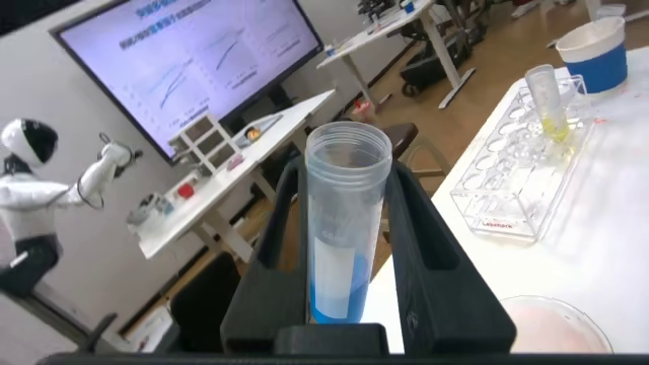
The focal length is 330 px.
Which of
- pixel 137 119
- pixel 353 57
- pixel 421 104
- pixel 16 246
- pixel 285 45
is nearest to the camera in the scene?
pixel 16 246

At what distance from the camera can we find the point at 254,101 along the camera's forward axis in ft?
9.768

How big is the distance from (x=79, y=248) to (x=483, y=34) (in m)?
4.056

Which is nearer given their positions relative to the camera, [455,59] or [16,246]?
[16,246]

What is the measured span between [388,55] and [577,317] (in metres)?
4.554

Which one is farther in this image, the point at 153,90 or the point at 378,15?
the point at 378,15

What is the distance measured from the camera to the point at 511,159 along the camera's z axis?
39.5 centimetres

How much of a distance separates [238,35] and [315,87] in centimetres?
106.9

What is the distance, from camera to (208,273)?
2.877ft

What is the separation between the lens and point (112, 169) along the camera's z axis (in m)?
1.306

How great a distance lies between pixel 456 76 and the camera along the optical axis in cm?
249.8

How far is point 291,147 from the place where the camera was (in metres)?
3.330

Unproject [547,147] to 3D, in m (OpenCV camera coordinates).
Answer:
(0.304, -0.045, 0.432)

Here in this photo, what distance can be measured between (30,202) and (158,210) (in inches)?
23.28

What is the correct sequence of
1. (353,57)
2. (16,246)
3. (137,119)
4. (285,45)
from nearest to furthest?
1. (16,246)
2. (137,119)
3. (285,45)
4. (353,57)

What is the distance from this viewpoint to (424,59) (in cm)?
288.1

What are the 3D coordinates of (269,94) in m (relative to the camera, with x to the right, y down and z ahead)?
(-0.483, -0.840, 3.180)

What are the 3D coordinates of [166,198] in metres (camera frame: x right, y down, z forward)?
(-0.870, 0.096, 1.867)

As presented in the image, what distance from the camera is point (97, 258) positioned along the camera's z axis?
8.469ft

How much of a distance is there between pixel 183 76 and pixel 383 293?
2.693 metres

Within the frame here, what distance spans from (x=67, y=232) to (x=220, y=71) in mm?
1740

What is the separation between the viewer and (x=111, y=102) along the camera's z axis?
2.596 m

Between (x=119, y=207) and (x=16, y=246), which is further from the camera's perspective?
(x=119, y=207)
